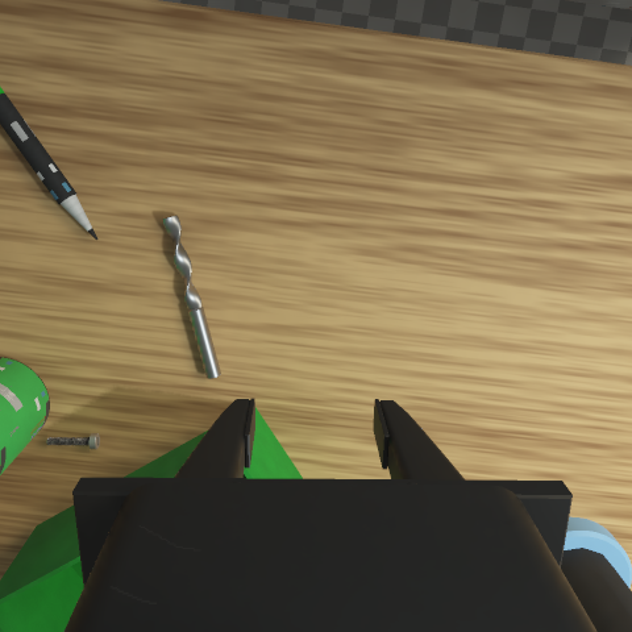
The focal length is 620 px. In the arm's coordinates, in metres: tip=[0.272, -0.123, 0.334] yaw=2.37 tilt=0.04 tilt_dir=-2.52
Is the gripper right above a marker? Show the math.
Marker: pixel (32, 149)
Going straight down, the gripper lands at: (302, 257)
Error right in the image ≈ -0.170 m
Error up in the image ≈ 0.069 m
Image right, in the arm's axes = (cos(yaw), sin(yaw)) = (cos(2.37), sin(2.37)) = (-0.717, 0.697)
Image up, in the arm's axes = (-sin(yaw), cos(yaw)) = (-0.697, -0.717)
Move = error right × image right + error up × image up = -0.170 × (-0.717, 0.697) + 0.069 × (-0.697, -0.717) = (0.074, -0.168) m
Goal = tip + move = (0.272, -0.123) + (0.074, -0.168) = (0.346, -0.291) m
Length of the move = √(0.074² + (-0.168)²) = 0.184 m
Lined up (within 0.02 m)? 0.184 ≥ 0.02, so no
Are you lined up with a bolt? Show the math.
Bolt: pixel (90, 441)
Going straight down, the gripper lands at: (302, 257)
Error right in the image ≈ -0.150 m
Error up in the image ≈ -0.134 m
Image right, in the arm's axes = (cos(yaw), sin(yaw)) = (cos(2.37), sin(2.37)) = (-0.717, 0.697)
Image up, in the arm's axes = (-sin(yaw), cos(yaw)) = (-0.697, -0.717)
Move = error right × image right + error up × image up = -0.150 × (-0.717, 0.697) + (-0.134) × (-0.697, -0.717) = (0.201, -0.008) m
Goal = tip + move = (0.272, -0.123) + (0.201, -0.008) = (0.473, -0.131) m
Length of the move = √(0.201² + (-0.008)²) = 0.201 m
Lined up (within 0.02 m)? 0.201 ≥ 0.02, so no
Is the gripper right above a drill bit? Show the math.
Drill bit: pixel (192, 302)
Going straight down, the gripper lands at: (302, 257)
Error right in the image ≈ -0.074 m
Error up in the image ≈ -0.030 m
Image right, in the arm's axes = (cos(yaw), sin(yaw)) = (cos(2.37), sin(2.37)) = (-0.717, 0.697)
Image up, in the arm's axes = (-sin(yaw), cos(yaw)) = (-0.697, -0.717)
Move = error right × image right + error up × image up = -0.074 × (-0.717, 0.697) + (-0.030) × (-0.697, -0.717) = (0.074, -0.030) m
Goal = tip + move = (0.272, -0.123) + (0.074, -0.030) = (0.346, -0.153) m
Length of the move = √(0.074² + (-0.030)²) = 0.080 m
Lined up (within 0.02 m)? 0.080 ≥ 0.02, so no
